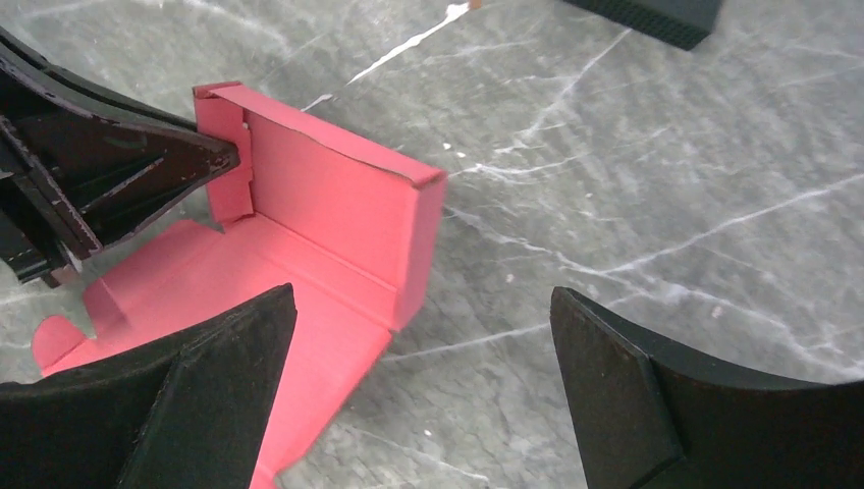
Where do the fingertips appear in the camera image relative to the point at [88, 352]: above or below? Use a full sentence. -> In the camera image, the fingertips are above the point at [88, 352].
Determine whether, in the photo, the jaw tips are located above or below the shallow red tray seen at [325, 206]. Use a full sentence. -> The jaw tips appear below the shallow red tray seen at [325, 206] in the photo.
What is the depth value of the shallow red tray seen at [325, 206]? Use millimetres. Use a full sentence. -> The camera sees the shallow red tray at a depth of 234 millimetres.
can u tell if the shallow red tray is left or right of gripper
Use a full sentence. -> To grasp the shallow red tray, the jaws have to slide left.
